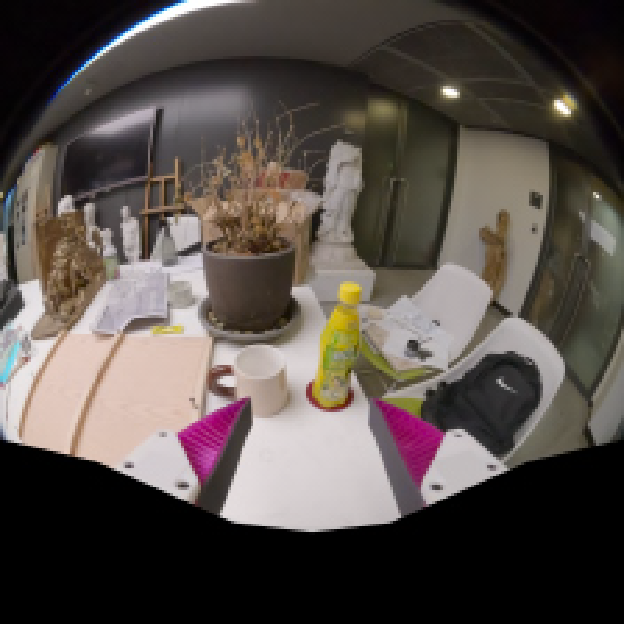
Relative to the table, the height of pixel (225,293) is 11.7 cm.
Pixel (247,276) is 16.3 cm above the table.
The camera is 36.3 cm above the table.
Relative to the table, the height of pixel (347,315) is 19.4 cm.
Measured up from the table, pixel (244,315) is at 6.3 cm.
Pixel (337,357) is 13.0 cm above the table.
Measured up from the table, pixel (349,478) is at 0.0 cm.
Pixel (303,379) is 0.0 cm above the table.
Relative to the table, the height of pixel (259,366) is 4.9 cm.
